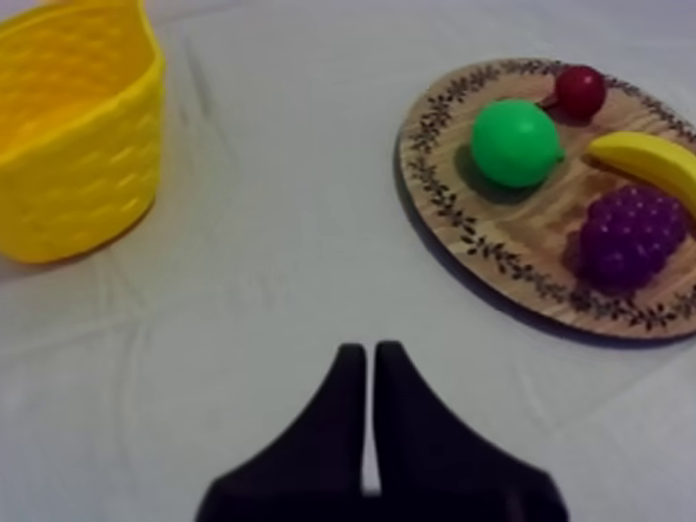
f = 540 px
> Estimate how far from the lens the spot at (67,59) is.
roughly 44cm
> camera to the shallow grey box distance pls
shallow grey box not found
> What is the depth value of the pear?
roughly 37cm
